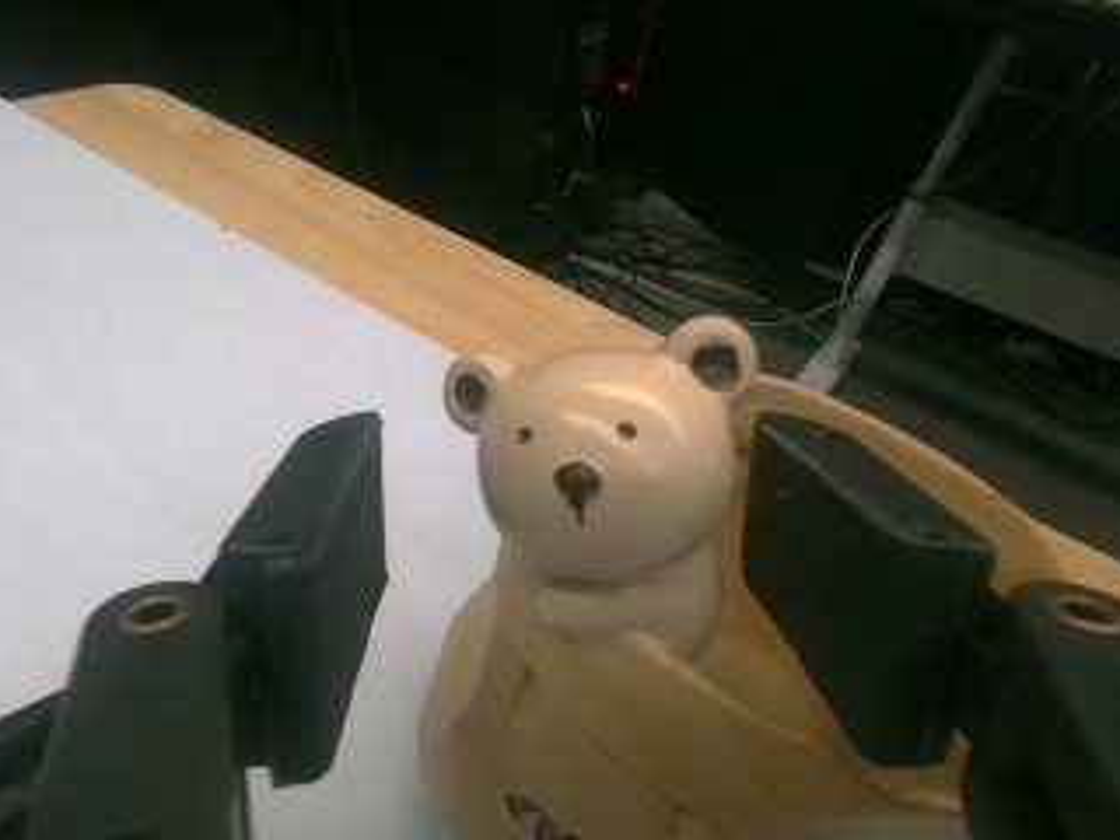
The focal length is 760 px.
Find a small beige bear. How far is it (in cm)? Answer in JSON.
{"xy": [600, 425], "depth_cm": 6.6}
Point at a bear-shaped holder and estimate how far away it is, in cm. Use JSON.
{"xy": [628, 722], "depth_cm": 7.6}
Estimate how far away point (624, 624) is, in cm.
7.4
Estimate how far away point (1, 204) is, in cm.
27.6
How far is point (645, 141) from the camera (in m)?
1.82
